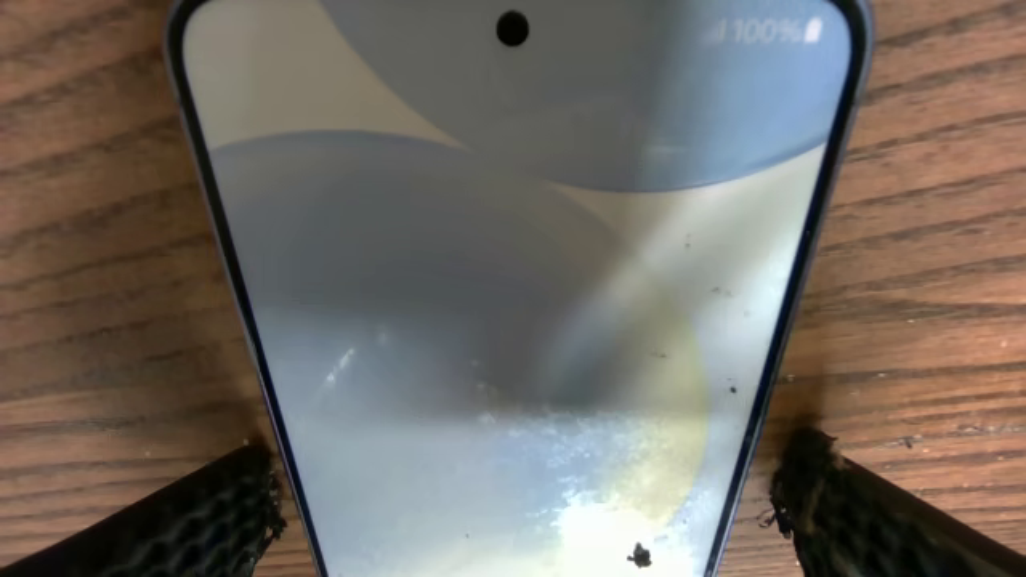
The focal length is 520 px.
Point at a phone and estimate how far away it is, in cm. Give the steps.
Position in the image: (513, 289)
Edge pixels: (236, 288), (800, 288)
Apparent span = 800 − 236 = 564 px
True span ≈ 8.4 cm
Distance from the camera = focal length × true span ÷ apparent span = 520 × 8.4 ÷ 564 = 7.7 cm
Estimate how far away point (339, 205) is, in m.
0.072
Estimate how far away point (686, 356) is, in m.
0.083
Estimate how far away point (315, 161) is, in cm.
6.9
